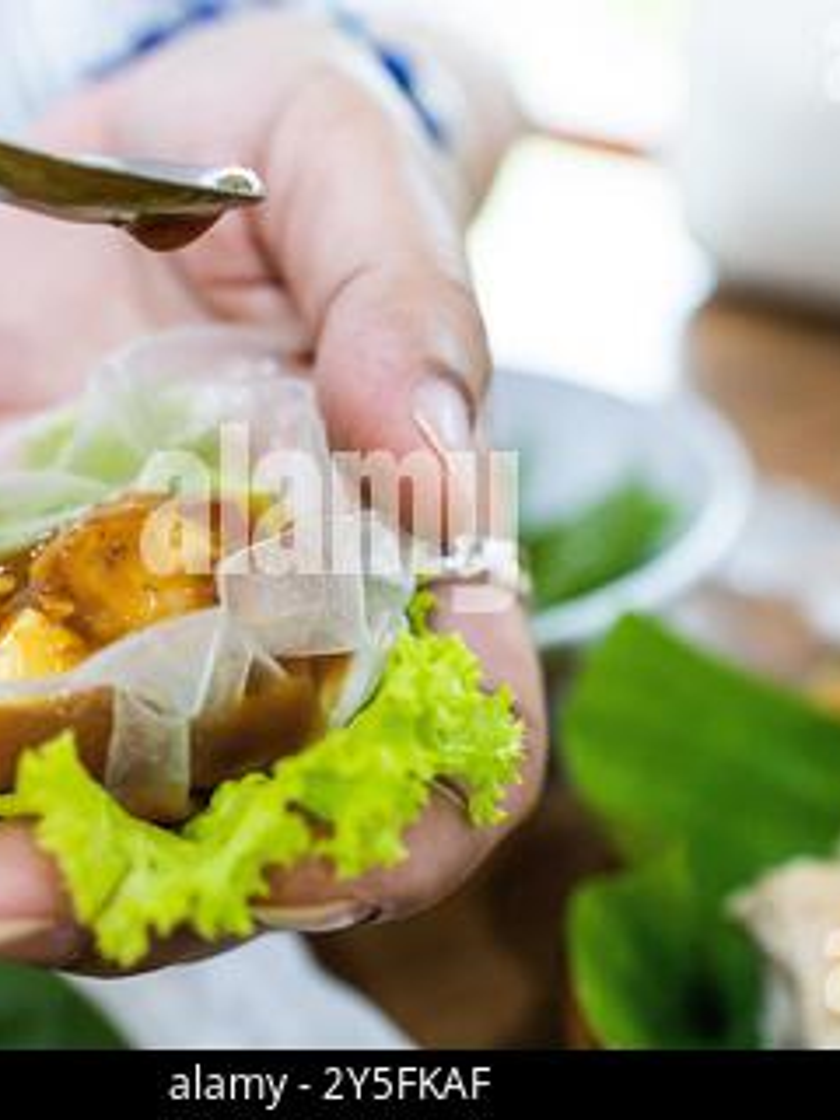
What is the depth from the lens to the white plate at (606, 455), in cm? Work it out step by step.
Edge pixels: (555, 377), (555, 648)
True span across the view ≈ 7.5 cm
Span in pixels = 648 − 377 = 271 px
Focal length ≈ 2000 px
Distance = focal length × true span / span in pixels = 2000 × 7.5 / 271 = 55.4 cm
